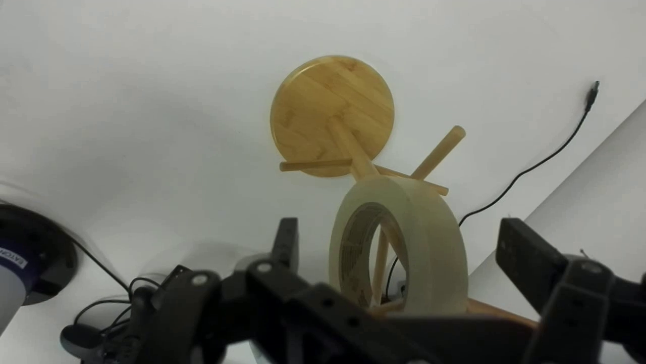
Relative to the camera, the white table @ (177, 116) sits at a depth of 0.45 meters.
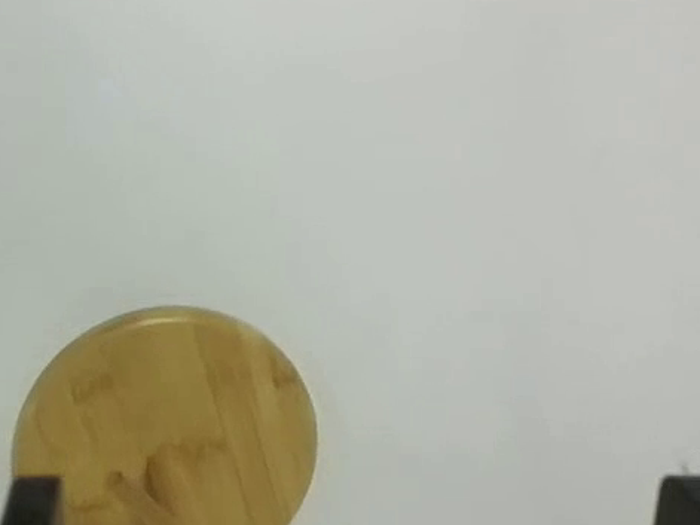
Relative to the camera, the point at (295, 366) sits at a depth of 0.58 meters.
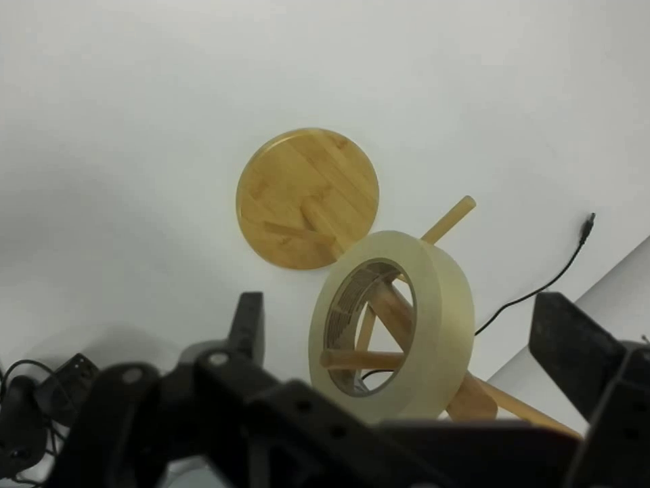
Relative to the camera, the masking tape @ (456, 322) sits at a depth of 0.25 meters.
